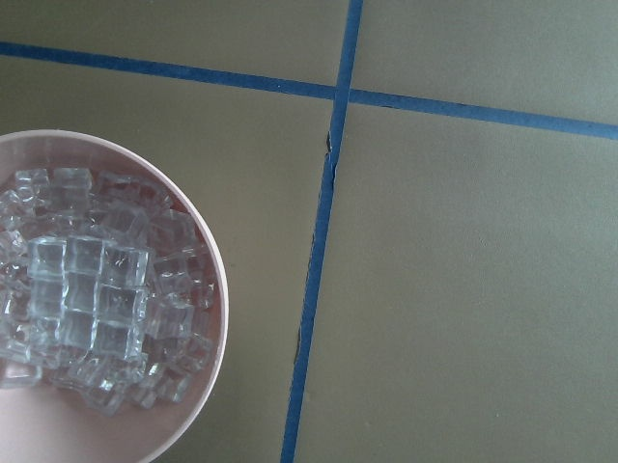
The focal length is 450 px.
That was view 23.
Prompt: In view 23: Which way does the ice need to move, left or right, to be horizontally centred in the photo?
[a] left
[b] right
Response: [b] right

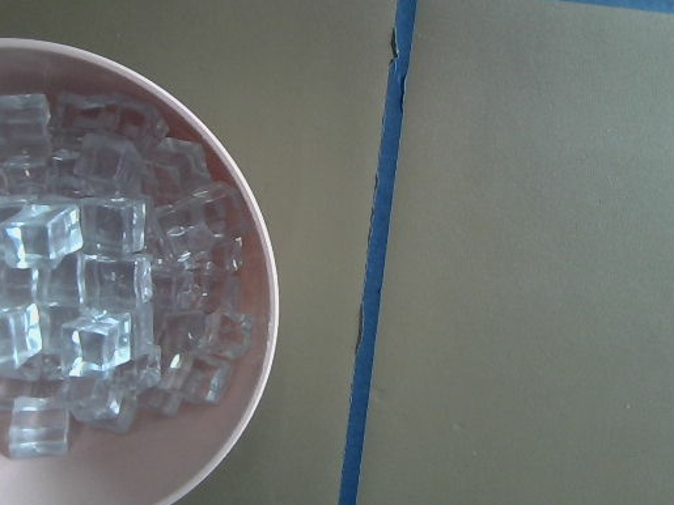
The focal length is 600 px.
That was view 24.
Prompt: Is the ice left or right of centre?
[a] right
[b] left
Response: [b] left

